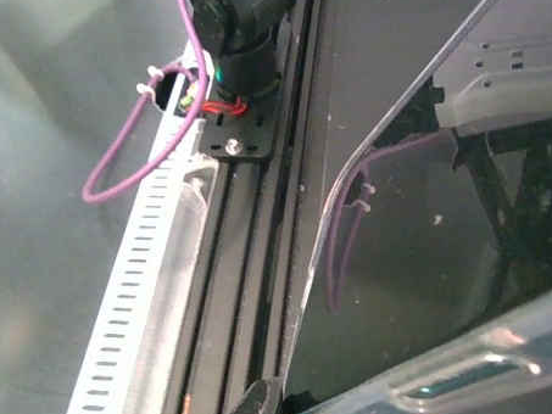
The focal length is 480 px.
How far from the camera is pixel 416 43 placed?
53.2cm

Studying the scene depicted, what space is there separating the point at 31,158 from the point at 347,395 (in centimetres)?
51.0

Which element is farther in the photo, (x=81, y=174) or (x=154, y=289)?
(x=81, y=174)

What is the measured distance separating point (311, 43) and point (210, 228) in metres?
0.26

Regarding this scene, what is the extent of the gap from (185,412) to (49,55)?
0.46m

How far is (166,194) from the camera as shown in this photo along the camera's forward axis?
455mm

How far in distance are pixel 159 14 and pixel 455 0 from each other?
1.181ft

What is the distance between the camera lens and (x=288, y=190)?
44.2 cm

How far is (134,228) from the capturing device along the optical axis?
43.7 centimetres

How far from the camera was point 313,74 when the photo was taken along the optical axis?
525 millimetres

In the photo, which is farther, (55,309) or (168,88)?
(168,88)

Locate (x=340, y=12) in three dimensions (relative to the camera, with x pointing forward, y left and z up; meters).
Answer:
(0.578, -0.078, 0.231)

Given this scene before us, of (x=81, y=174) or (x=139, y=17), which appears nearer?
(x=81, y=174)

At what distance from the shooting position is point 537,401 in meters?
0.31

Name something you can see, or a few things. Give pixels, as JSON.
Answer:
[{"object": "phone", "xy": [419, 262]}]

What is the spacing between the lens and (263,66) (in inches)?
18.04

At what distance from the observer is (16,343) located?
0.39 m

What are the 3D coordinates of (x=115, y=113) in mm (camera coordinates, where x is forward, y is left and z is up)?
(524, 168, 97)
